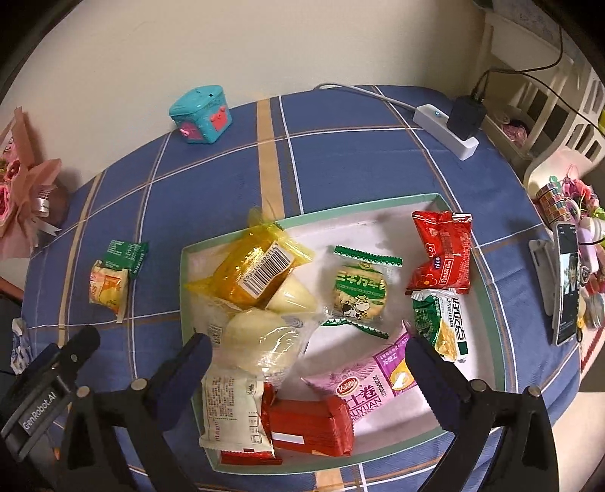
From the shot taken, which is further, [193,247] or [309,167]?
[309,167]

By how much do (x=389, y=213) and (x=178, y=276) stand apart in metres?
0.248

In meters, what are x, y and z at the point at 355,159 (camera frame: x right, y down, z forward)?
(0.064, -0.141, 0.280)

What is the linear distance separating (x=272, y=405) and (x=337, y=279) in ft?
0.396

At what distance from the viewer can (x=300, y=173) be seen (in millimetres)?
277

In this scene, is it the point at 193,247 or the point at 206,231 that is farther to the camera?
the point at 206,231

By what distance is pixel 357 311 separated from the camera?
19.0 centimetres

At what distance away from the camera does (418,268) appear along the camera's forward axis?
203 millimetres

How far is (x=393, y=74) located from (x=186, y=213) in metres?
0.480

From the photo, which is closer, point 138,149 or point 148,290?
point 148,290

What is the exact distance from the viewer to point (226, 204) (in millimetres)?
271

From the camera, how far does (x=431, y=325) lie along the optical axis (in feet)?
0.522

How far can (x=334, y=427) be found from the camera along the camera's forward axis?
0.430ft

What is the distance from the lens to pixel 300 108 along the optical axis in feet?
1.109

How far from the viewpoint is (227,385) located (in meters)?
0.170

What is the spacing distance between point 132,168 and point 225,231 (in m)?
0.307

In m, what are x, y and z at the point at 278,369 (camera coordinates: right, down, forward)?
(-0.020, 0.075, 0.157)
